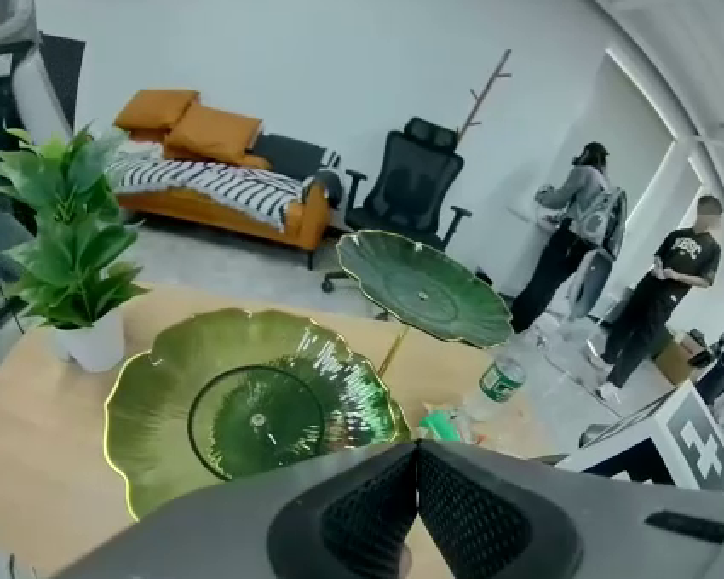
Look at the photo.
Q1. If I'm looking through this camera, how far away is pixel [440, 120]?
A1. About 1.649 meters

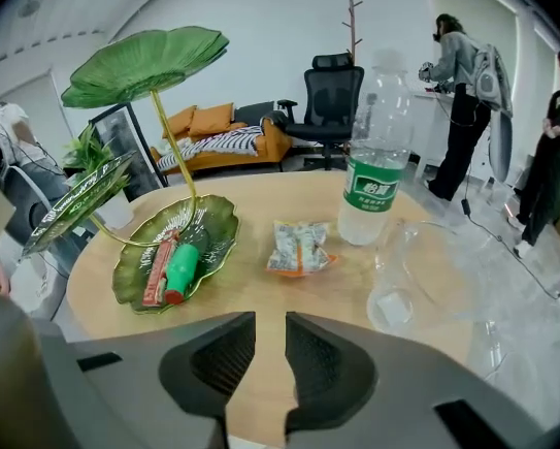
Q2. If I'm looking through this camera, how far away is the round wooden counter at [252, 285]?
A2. About 0.193 meters

